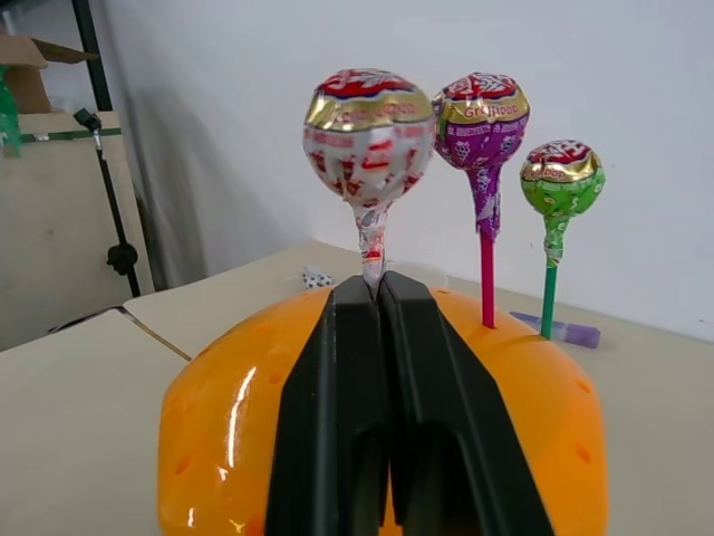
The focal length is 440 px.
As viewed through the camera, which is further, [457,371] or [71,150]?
[71,150]

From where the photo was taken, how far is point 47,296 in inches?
33.46

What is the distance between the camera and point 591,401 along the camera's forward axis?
0.148 m

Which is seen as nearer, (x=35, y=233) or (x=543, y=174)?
(x=543, y=174)

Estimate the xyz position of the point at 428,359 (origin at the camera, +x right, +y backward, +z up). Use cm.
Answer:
(1.2, -6.7, -1.4)

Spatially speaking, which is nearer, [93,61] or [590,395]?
[590,395]

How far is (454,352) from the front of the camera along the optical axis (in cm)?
6.9

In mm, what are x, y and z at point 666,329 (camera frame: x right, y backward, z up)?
(359, -494, -72)

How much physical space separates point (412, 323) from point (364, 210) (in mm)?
32

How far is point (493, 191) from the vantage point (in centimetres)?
15.9

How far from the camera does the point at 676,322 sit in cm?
48.7

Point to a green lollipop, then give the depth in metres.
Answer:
[561, 176], 0.201 metres

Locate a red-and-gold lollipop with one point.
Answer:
[367, 133]

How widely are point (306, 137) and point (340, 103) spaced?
0.44 inches

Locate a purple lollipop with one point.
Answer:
[481,116]

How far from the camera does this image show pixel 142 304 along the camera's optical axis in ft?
2.256

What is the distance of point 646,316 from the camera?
503mm

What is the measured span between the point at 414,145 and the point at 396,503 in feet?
0.214

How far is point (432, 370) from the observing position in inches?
2.58

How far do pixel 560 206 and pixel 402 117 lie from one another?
0.149 metres
